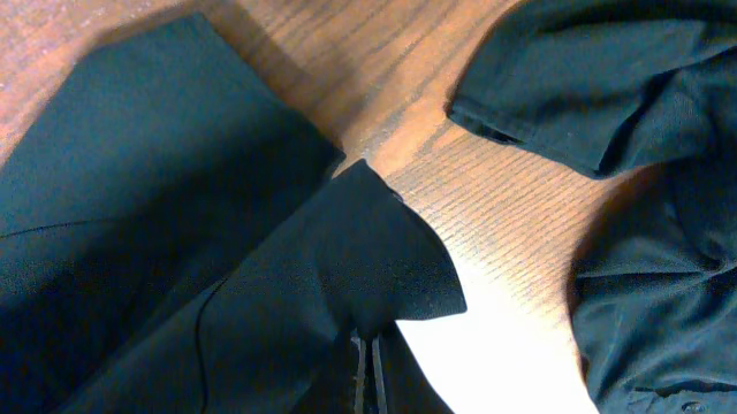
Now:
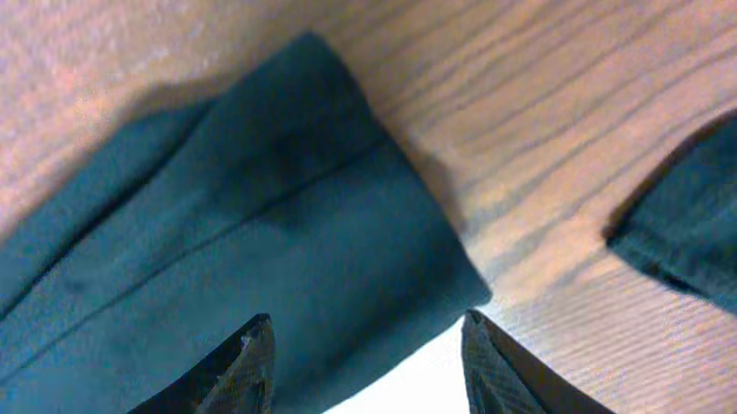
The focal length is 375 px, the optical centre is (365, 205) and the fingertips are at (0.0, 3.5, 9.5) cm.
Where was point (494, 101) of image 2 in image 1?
[343, 18]
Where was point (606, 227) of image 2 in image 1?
[445, 103]
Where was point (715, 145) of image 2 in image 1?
[507, 29]
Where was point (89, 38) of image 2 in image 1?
[46, 5]
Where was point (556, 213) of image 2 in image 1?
[407, 97]
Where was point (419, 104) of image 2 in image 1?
[290, 26]
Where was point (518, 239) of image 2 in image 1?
[383, 120]
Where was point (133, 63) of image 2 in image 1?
[81, 21]
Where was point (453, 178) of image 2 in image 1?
[325, 80]
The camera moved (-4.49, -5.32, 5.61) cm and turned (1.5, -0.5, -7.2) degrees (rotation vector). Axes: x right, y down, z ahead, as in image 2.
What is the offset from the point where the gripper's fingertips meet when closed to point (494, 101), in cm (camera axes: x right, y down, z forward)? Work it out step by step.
Match in image 1: (343, 18)
Lens distortion: small
With the camera's turn undone = (343, 18) rotated by (-1.5, 0.5, 7.2) degrees = (369, 29)
Shift in x = 369 - 494 = -125 px
Pixels from centre = 369 - 365 = 4 px
Depth = (focal length · move right - pixels from centre · move ahead) / shift = (375 · (-4.49) - 4 · 5.61) / (-125) = (-1683.75 - 22.44) / (-125) = -1706.19 / (-125) = 13.6 cm
Right of the camera = (x - centre x) · depth / focal length = (494 - 365) · 13.6 / 375 = 4.7 cm
Down from the camera = (y - centre y) · depth / focal length = (101 - 205) · 13.6 / 375 = -3.8 cm
From the fingertips = (right, down, depth) - fingertips = (4.7, -3.8, 13.6) - (0.0, 3.5, 9.5) = (4.7, -7.3, 4.1) cm
Is that point where the fingertips would close? no
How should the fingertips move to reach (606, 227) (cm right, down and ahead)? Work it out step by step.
Match in image 1: (445, 103)
Lens distortion: small
With the camera's turn undone = (445, 103) rotated by (-1.5, 0.5, 7.2) degrees = (459, 124)
Shift in x = 459 - 606 = -147 px
Pixels from centre = 459 - 365 = 94 px
Depth = (focal length · move right - pixels from centre · move ahead) / shift = (375 · (-4.49) - 94 · 5.61) / (-147) = (-1683.75 - 527.34) / (-147) = -2211.09 / (-147) = 15.0 cm
Right of the camera ≈ 9.8 cm
Down from the camera ≈ 0.9 cm
From the fingertips = (right, down, depth) - fingertips = (9.8, 0.9, 15.0) - (0.0, 3.5, 9.5) = (9.8, -2.6, 5.5) cm
Is that point where the fingertips would close? no
